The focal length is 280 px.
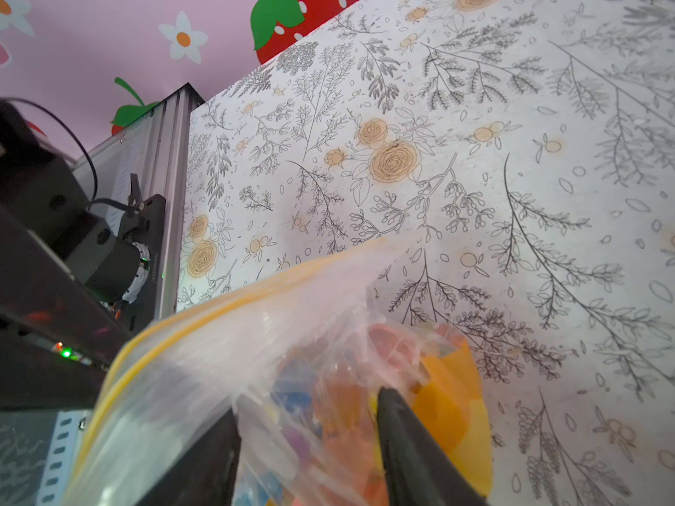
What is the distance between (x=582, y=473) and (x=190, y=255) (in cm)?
31.4

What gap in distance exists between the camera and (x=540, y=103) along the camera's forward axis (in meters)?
0.215

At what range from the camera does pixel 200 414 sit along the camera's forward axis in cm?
7.6

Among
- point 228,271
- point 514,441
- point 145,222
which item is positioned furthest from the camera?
point 145,222

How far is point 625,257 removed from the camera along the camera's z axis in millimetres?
166

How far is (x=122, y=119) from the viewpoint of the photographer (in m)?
0.457

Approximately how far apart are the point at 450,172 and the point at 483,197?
0.030 m

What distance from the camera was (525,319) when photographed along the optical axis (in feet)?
0.556

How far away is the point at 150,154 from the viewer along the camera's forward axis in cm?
39.1

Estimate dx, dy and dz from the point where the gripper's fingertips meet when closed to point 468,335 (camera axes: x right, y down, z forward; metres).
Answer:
(0.085, -0.004, 0.080)

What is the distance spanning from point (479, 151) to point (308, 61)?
0.237 m

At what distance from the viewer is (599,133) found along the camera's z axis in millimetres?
194

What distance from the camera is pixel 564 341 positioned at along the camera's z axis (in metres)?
0.161

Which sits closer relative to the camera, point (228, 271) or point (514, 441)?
point (514, 441)

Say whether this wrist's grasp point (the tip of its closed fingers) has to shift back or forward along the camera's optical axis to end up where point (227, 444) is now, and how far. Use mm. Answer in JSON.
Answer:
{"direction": "back", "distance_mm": 21}

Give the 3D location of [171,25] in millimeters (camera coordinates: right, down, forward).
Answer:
(-237, -301, 372)

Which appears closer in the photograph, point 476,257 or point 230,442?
point 230,442

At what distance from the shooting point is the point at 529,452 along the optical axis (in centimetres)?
14.8

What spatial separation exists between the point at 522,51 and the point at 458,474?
0.283 m

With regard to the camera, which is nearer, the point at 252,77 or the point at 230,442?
the point at 230,442

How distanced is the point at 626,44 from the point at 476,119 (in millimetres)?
96

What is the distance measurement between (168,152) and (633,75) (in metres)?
0.459

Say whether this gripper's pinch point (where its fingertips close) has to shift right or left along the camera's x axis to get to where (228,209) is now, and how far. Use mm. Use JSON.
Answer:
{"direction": "left", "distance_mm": 107}

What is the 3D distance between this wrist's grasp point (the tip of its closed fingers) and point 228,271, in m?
0.190

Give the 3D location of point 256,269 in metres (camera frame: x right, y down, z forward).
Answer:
(-0.073, 0.013, 0.247)

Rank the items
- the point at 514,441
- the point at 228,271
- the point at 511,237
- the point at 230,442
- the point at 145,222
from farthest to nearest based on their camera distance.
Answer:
the point at 145,222, the point at 228,271, the point at 511,237, the point at 514,441, the point at 230,442

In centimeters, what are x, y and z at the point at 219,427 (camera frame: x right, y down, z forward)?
(-3.3, 4.4, 7.5)
